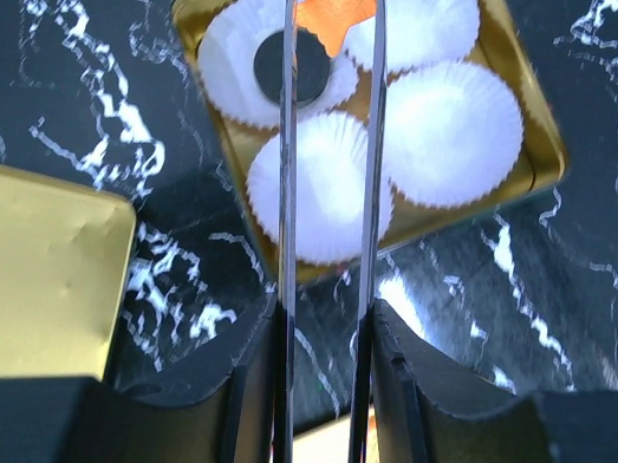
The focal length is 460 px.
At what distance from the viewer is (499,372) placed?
281 mm

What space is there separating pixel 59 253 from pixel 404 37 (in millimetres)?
253

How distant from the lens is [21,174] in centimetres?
30.7

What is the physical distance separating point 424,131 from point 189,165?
149 millimetres

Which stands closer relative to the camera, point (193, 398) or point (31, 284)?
point (193, 398)

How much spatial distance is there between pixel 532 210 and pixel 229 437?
0.862 feet

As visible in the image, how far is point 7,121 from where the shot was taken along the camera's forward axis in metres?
0.313

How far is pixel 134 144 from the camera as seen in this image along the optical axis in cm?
30.6

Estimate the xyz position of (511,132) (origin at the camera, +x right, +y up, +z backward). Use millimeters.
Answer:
(117, 57, -263)

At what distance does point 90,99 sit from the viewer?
0.310 m

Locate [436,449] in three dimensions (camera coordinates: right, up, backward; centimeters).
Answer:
(1.8, -3.1, -6.2)

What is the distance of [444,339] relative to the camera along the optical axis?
0.284 meters

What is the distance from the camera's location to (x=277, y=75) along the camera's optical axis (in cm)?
28.2

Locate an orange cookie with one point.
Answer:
[333,0]

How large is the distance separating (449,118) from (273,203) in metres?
0.117

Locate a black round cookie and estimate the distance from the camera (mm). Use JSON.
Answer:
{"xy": [313, 73], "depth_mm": 279}

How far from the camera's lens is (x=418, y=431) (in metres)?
0.074

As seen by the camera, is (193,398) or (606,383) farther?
(606,383)

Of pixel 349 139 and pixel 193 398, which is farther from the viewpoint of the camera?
pixel 349 139
